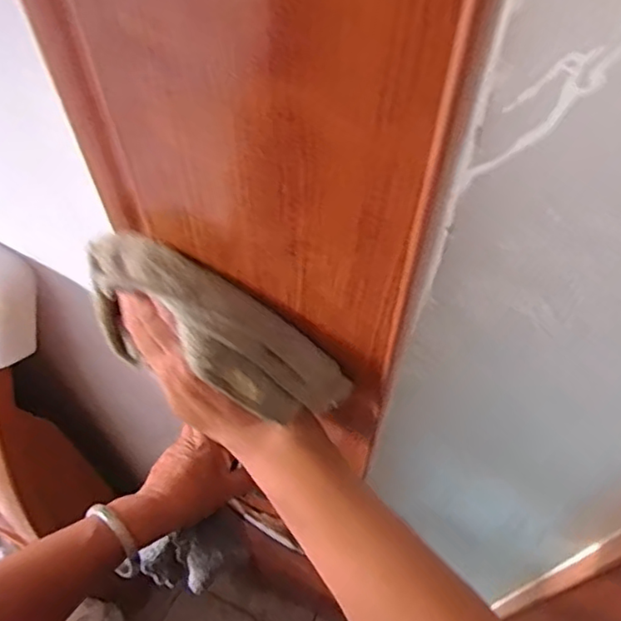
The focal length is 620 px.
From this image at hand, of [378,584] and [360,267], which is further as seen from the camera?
[378,584]

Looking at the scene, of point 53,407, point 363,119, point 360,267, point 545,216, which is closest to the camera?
point 363,119

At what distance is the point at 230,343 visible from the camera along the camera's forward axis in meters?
0.37

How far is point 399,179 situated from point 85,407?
58.9cm

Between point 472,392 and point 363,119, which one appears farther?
point 472,392

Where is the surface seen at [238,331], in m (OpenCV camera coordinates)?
(-0.043, 0.013, 0.370)

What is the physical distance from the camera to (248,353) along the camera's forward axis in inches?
14.71

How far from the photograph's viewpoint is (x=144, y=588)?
1.41m

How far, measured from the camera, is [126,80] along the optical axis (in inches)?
11.09

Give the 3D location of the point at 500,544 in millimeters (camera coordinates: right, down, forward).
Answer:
(181, 224, 592)

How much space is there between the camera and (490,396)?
0.40 m

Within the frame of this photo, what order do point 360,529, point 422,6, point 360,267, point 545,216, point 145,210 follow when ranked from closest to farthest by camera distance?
point 422,6 < point 545,216 < point 360,267 < point 145,210 < point 360,529

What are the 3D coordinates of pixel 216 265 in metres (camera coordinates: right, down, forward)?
(-0.056, -0.027, 0.368)

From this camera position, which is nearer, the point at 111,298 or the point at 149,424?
the point at 111,298

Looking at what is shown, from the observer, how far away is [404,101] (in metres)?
0.23

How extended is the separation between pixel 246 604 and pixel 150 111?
4.408ft

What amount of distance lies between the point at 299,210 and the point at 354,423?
0.21m

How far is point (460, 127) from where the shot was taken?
0.22m

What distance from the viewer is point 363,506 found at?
0.40m

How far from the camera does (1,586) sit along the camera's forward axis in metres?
0.46

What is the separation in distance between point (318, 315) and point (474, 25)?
203 millimetres

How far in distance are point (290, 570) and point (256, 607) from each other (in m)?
0.11

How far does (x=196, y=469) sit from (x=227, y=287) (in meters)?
0.27
